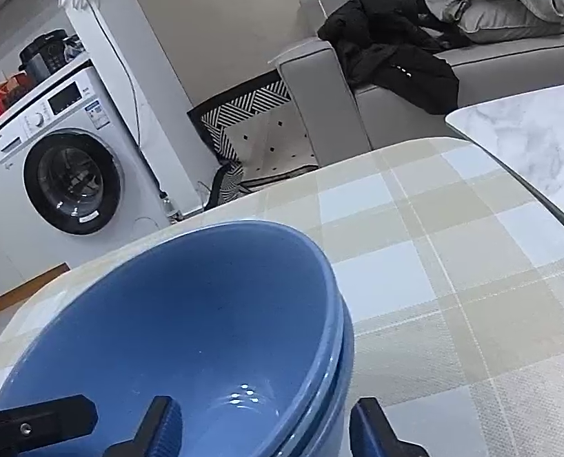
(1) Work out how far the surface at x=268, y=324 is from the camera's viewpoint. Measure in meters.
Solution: Approx. 0.205 meters.
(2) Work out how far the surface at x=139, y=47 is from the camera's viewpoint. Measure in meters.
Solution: Approx. 1.802 meters.
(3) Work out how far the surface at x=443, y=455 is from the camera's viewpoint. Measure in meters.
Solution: Approx. 0.174 meters.
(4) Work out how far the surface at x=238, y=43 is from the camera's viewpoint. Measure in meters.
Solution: Approx. 2.104 meters.
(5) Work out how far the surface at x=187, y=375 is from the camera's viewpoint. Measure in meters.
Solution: Approx. 0.223 meters.
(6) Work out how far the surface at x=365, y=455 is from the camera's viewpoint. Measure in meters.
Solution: Approx. 0.091 meters.
